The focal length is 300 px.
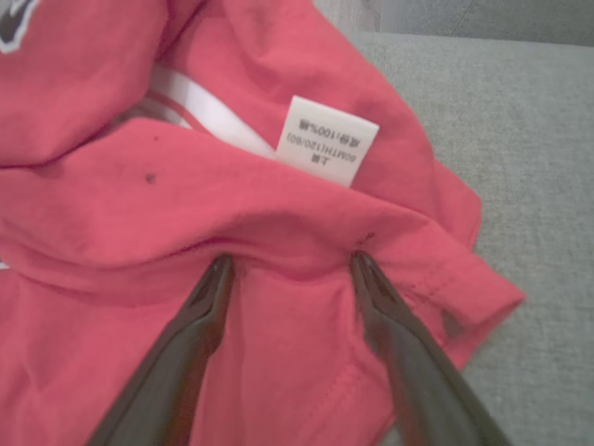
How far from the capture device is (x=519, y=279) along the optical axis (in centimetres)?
9.0

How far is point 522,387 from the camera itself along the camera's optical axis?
3.13 inches

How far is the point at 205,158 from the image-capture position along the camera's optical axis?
3.50 inches

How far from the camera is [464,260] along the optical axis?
0.277 ft

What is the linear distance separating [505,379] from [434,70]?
0.116m

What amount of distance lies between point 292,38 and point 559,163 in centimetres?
9.8

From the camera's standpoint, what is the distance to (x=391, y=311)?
76 mm

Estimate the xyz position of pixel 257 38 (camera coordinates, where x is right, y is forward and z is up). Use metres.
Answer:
(-0.012, 0.092, 0.055)

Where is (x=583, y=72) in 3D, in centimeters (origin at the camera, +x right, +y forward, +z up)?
(11.5, 11.9, 6.0)

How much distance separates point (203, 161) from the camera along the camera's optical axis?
89 millimetres

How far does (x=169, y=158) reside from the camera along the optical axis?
0.298 ft

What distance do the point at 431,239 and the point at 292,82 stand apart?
0.061 metres

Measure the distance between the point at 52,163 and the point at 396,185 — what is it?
0.109 metres

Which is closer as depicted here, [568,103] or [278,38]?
[278,38]

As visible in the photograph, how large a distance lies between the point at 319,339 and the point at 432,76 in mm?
112

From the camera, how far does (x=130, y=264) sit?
89 millimetres

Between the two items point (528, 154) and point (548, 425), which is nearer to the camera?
point (548, 425)

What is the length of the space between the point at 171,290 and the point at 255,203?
4.5 centimetres

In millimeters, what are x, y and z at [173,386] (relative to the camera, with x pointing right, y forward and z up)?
(-25, 59, -33)

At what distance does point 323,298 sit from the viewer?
9.5 cm
